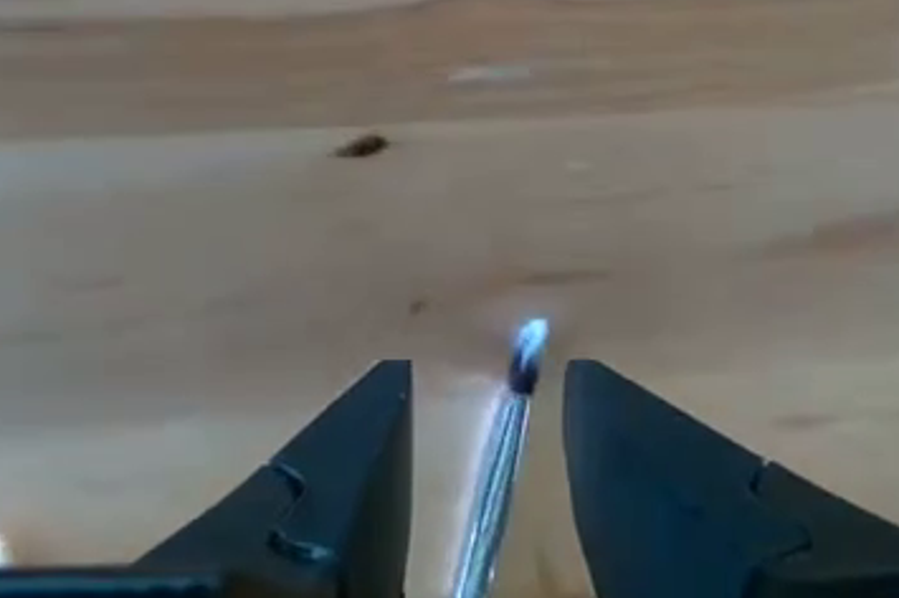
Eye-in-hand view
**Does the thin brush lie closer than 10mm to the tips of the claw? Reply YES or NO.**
NO

